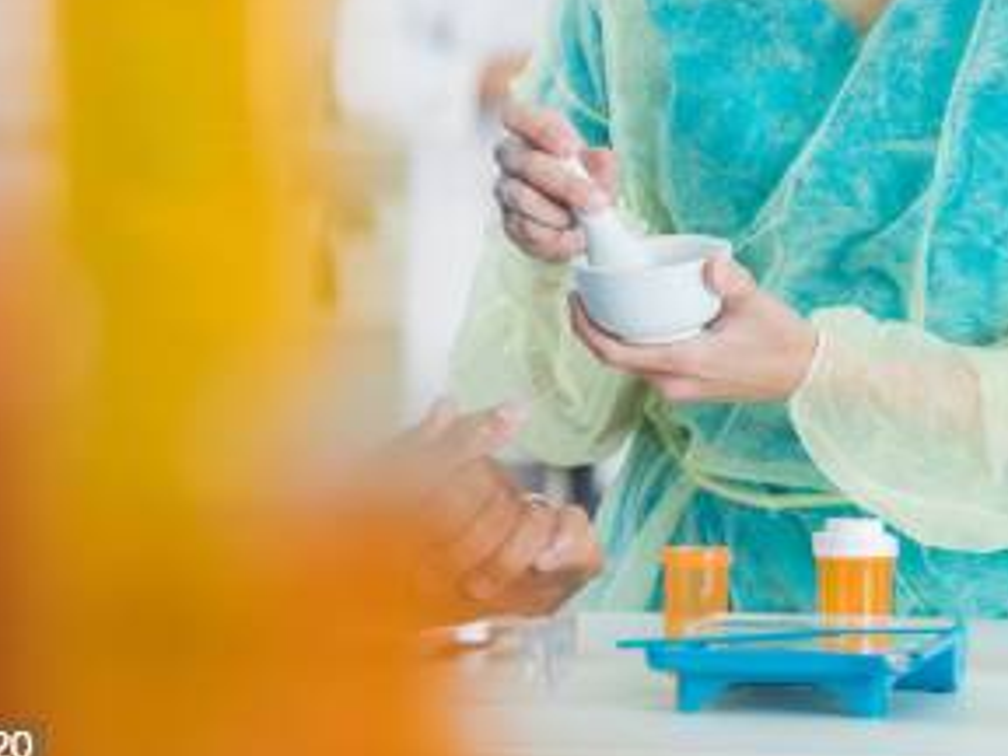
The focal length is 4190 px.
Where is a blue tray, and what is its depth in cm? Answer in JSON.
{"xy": [810, 659], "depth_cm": 244.9}
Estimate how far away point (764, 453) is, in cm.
288.5
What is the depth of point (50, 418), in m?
1.322
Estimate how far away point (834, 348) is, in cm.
277.8
